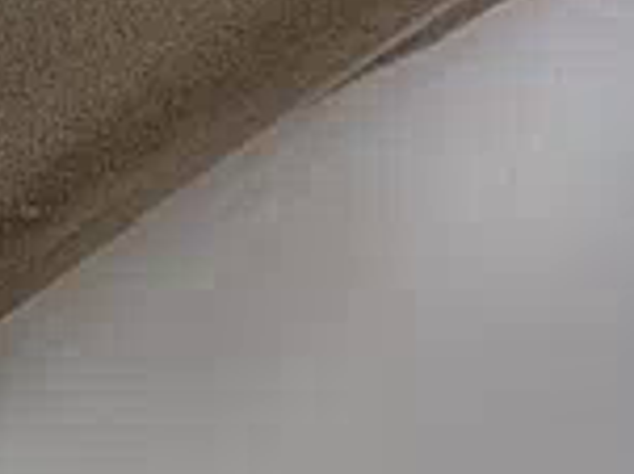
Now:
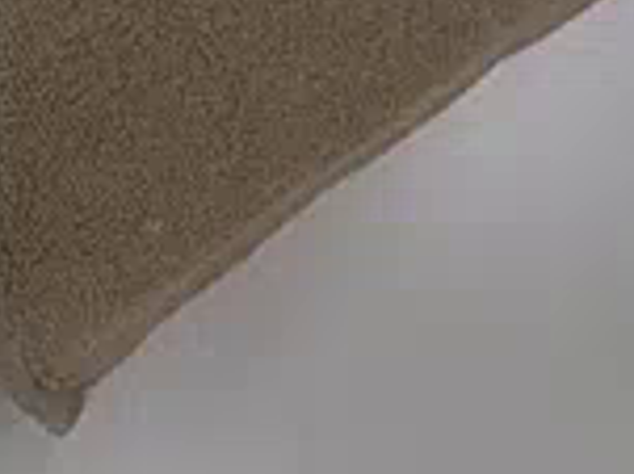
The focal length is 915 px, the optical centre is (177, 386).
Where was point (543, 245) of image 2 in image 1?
[512, 248]
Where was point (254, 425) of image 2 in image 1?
[202, 410]
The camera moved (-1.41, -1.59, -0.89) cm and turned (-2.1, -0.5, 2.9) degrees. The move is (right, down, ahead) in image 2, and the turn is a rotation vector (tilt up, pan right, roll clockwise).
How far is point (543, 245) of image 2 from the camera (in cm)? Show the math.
In image 1: (512, 248)
Lens distortion: small
With the camera's turn undone = (512, 248) rotated by (2.1, 0.5, -2.9) degrees = (515, 196)
Shift in y = 196 - 245 = -49 px
Pixels from centre = 196 - 386 = -190 px
Depth = (focal length · move down - pixels from centre · move ahead) / shift = (915 · (-1.59) - (-190) · (-0.89)) / (-49) = (-1454.85 - 169.1) / (-49) = -1623.95 / (-49) = 33.1 cm
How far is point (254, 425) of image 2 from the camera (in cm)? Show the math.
In image 1: (202, 410)
Lens distortion: small
With the camera's turn undone = (202, 410) rotated by (2.1, 0.5, -2.9) degrees = (210, 375)
Shift in y = 375 - 425 = -50 px
Pixels from centre = 375 - 386 = -11 px
Depth = (focal length · move down - pixels from centre · move ahead) / shift = (915 · (-1.59) - (-11) · (-0.89)) / (-50) = (-1454.85 - 9.79) / (-50) = -1464.64 / (-50) = 29.3 cm
